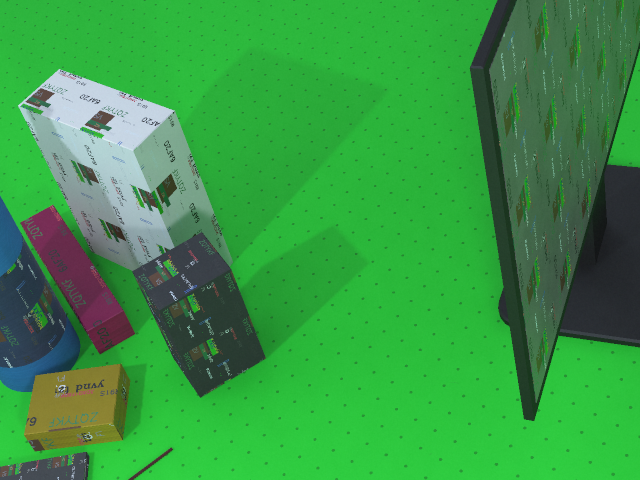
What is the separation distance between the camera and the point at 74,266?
4.175ft

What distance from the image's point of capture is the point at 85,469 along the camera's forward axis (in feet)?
3.735

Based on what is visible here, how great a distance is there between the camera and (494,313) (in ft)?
3.827

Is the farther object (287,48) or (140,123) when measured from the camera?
(287,48)

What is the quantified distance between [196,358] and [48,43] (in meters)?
0.662

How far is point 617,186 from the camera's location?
1.231 m

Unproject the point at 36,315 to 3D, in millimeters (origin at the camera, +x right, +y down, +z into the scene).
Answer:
(-267, 71, 1165)

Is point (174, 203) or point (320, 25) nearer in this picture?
point (174, 203)

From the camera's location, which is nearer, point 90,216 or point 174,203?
point 174,203

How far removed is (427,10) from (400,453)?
2.083 feet

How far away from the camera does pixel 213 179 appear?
1.378 meters

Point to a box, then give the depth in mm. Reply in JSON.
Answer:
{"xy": [78, 279], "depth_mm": 1258}

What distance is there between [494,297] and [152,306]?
1.063 ft

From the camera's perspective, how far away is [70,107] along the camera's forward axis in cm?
116.8

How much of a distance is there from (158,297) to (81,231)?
261mm

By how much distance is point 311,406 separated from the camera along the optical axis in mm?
1137

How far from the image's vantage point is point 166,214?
1.171 metres

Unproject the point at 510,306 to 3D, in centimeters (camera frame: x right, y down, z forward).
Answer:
(13.0, 4.5, 84.3)
